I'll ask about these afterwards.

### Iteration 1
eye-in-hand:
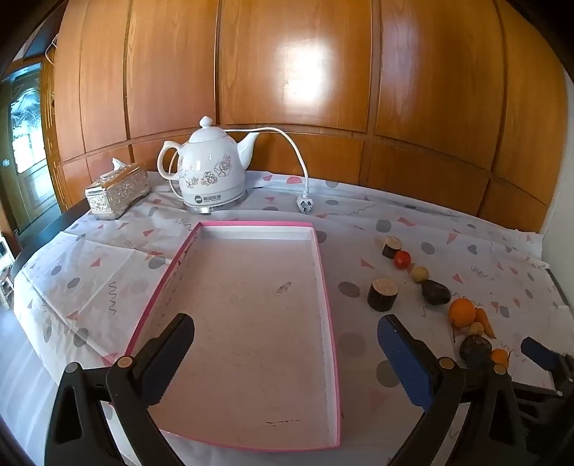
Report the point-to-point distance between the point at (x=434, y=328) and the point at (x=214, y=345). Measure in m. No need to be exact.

0.26 meters.


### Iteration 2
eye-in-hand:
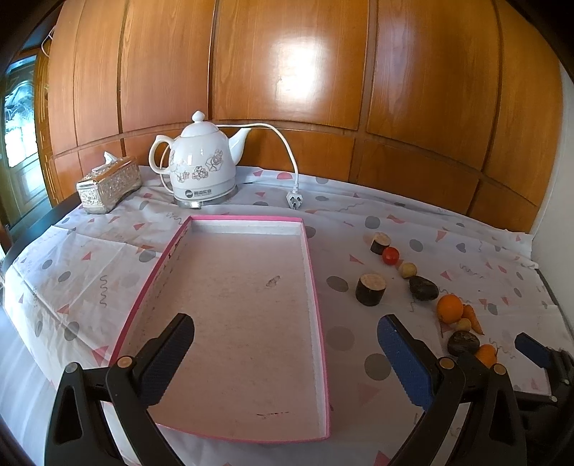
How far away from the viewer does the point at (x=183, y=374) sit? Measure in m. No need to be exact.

0.16 meters.


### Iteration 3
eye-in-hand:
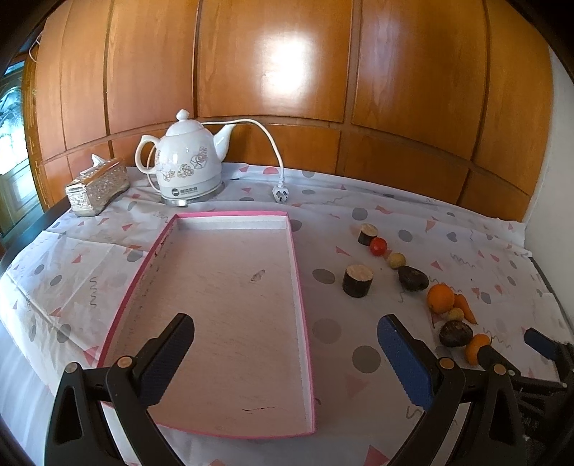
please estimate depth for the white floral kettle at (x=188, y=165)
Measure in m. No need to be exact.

0.38 meters.

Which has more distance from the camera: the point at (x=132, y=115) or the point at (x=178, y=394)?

The point at (x=132, y=115).

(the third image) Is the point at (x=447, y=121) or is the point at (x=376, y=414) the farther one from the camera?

The point at (x=447, y=121).

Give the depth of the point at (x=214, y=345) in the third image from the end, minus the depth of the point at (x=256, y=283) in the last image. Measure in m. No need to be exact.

-0.06 meters.


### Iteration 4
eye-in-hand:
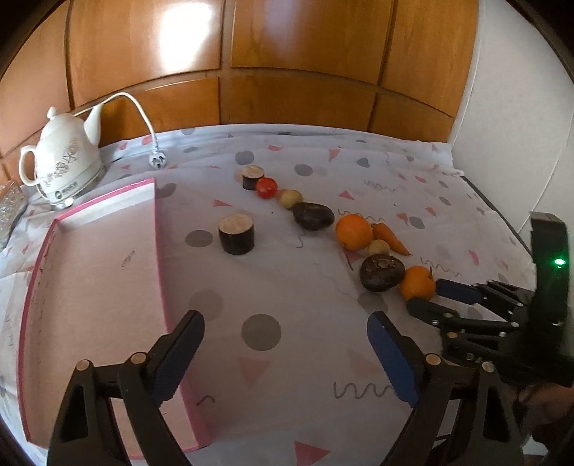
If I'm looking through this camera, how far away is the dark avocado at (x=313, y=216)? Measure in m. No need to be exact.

0.23 meters.

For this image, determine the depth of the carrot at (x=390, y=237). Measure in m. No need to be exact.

0.24 meters.

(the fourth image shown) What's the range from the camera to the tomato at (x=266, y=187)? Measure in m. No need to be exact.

0.28 meters.

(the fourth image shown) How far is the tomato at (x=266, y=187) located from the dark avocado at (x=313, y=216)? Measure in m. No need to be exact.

0.08 meters.

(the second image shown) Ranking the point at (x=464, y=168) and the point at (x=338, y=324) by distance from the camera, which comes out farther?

The point at (x=464, y=168).

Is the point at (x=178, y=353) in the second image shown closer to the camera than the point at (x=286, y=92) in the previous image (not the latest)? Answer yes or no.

Yes.

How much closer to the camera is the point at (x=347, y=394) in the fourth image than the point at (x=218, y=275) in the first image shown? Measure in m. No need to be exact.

0.15 meters.

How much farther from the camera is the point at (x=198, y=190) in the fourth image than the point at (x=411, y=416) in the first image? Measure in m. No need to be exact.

0.15 meters.

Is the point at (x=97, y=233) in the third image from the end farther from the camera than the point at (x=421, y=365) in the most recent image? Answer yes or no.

Yes.

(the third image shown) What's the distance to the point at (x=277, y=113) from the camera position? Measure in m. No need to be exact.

0.45 meters.

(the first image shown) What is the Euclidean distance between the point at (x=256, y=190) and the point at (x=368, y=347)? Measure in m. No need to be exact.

0.43 meters.

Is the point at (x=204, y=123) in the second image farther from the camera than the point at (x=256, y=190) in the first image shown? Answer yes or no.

No.

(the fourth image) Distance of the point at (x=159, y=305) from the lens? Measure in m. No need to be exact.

0.16 meters.

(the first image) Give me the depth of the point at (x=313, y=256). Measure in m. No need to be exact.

0.31 meters.

